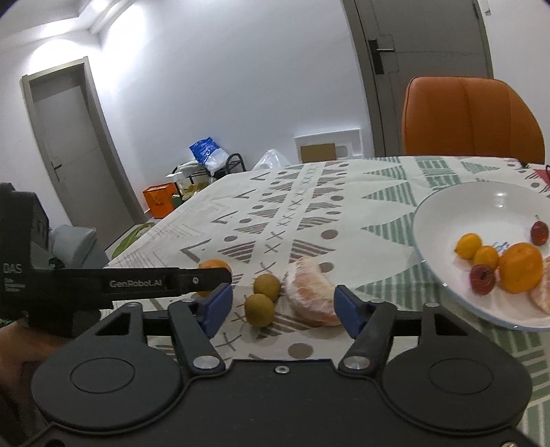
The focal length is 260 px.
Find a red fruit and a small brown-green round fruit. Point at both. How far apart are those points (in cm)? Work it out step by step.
Red fruit: at (482, 275), depth ≈ 15.0 cm
Small brown-green round fruit: at (258, 306), depth ≈ 19.9 cm
Offset in the image plane ≈ 17.4 cm
Depth offset = 19.9 - 15.0 = 4.9 cm
Straight-line distance = sqrt(offset in the image plane^2 + depth offset^2) = sqrt(17.4^2 + 4.9^2) = 18.1 cm
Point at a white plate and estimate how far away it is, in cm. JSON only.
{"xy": [499, 211], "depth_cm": 21.1}
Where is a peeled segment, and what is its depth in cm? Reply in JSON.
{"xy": [310, 292], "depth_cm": 20.2}
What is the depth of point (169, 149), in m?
2.122
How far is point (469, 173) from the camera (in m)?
0.315
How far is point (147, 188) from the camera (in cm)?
241.9
